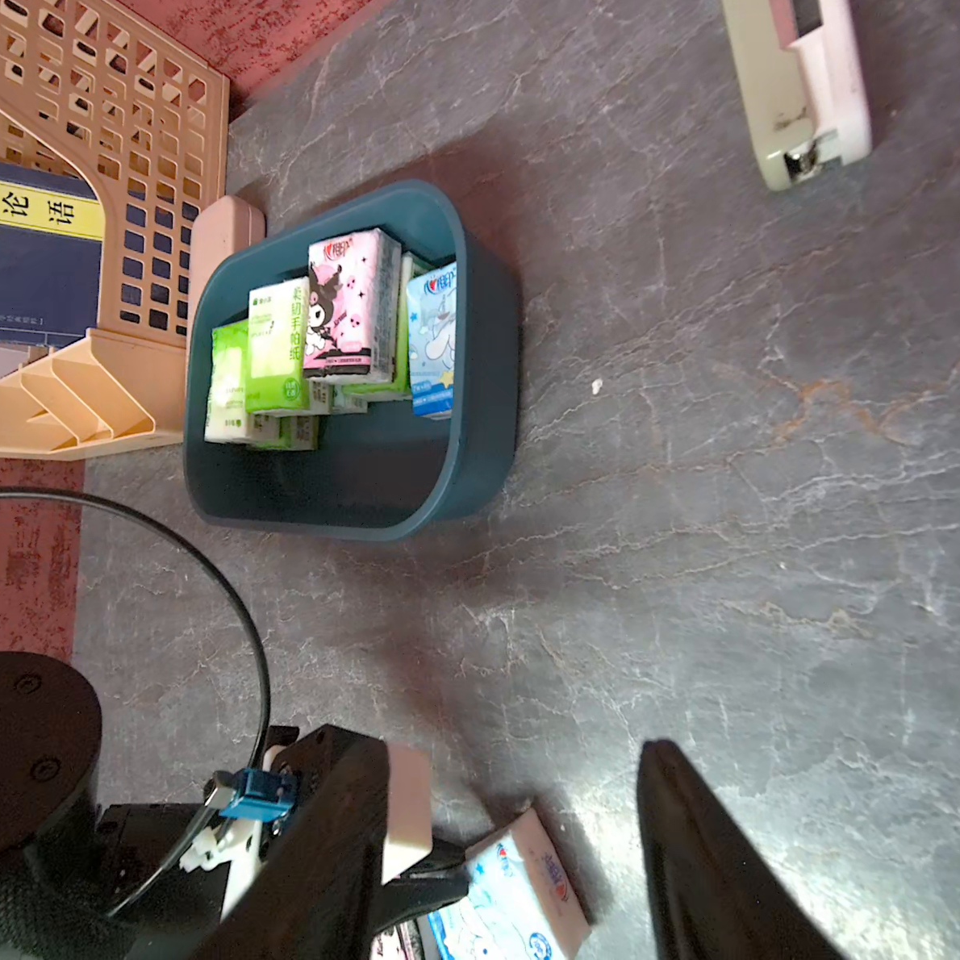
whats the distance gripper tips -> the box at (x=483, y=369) Around 18.3 cm.
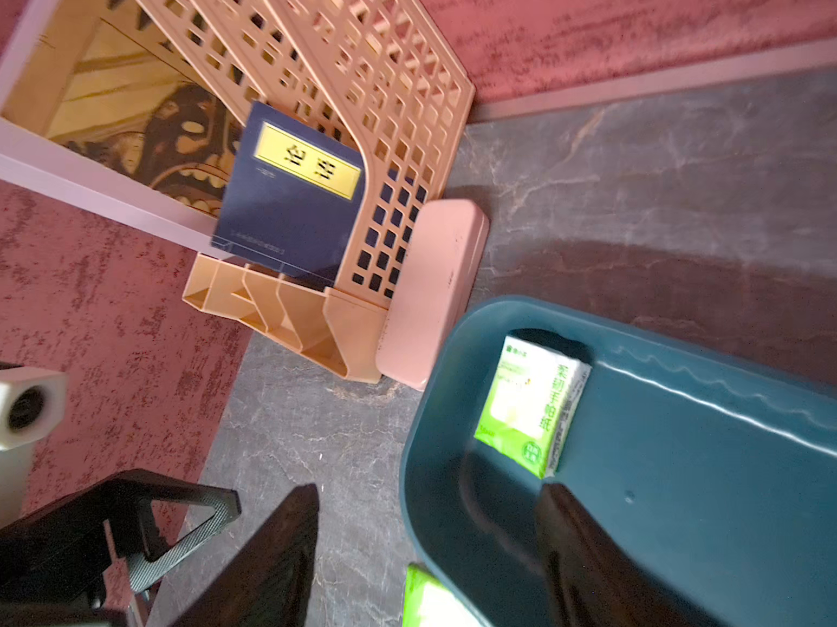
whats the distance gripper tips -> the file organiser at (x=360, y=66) Around 31.8 cm.
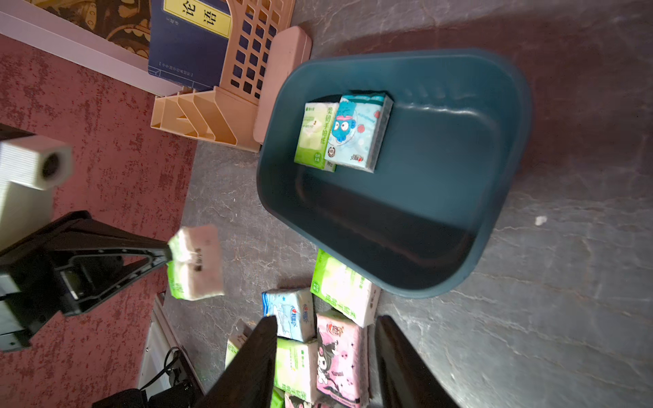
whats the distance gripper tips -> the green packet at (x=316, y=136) Around 21.5 cm.
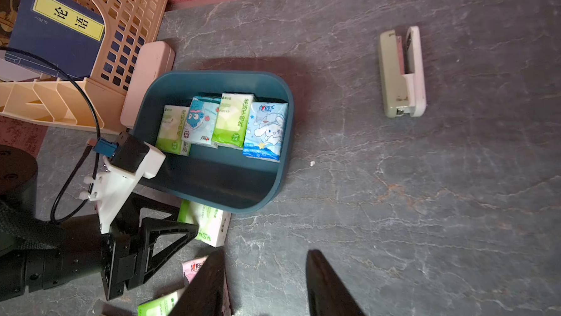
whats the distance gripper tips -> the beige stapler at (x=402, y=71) Around 25.9 cm.
